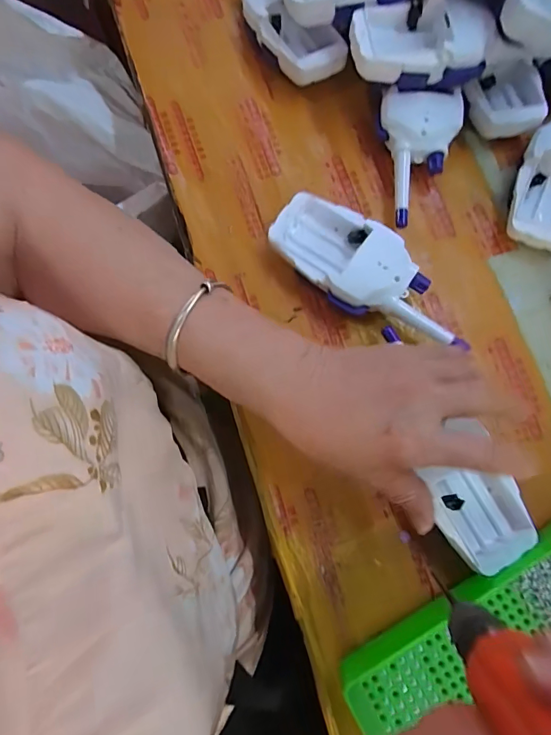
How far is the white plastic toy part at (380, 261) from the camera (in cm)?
31.6
